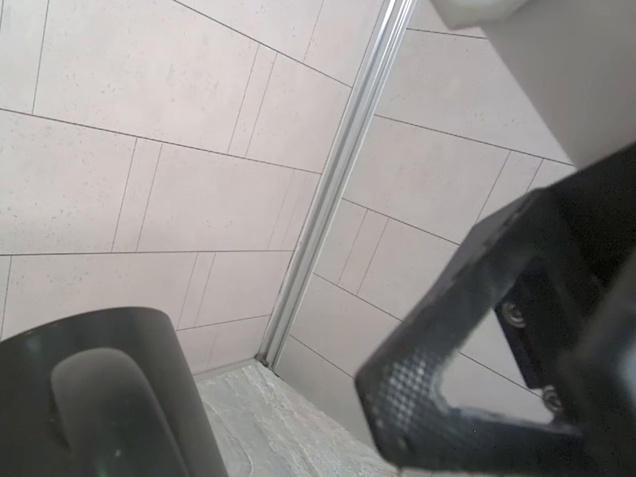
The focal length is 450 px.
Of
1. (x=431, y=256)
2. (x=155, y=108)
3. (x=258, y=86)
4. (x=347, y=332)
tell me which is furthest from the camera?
(x=347, y=332)

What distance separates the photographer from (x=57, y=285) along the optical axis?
44.5 cm

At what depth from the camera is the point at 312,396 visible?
84.2cm

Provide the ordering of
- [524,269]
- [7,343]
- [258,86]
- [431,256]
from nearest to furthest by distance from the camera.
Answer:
[7,343], [524,269], [258,86], [431,256]

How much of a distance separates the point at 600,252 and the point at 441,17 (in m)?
0.066

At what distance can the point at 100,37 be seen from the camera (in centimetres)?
39.7

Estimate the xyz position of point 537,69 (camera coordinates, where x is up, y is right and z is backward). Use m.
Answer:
(0.040, 0.052, -0.142)

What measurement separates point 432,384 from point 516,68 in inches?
3.58

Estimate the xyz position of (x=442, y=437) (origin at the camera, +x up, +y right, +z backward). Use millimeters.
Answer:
(-34, 21, -88)

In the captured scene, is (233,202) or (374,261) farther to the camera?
(374,261)

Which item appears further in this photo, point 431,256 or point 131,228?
point 431,256

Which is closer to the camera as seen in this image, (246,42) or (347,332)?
(246,42)

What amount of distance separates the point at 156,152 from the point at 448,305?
18.36 inches

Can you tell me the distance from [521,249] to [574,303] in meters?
0.016

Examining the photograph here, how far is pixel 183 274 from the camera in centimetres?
61.6

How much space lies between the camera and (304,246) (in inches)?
32.80

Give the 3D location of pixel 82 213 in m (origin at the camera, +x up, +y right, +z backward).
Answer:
(0.027, -0.256, -0.443)

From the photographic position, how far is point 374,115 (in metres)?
0.807

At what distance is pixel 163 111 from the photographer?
0.491m

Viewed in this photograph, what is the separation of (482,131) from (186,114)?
1.404 ft

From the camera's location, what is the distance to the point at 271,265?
792mm

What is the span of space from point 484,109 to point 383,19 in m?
0.198

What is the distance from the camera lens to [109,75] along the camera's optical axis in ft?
1.371
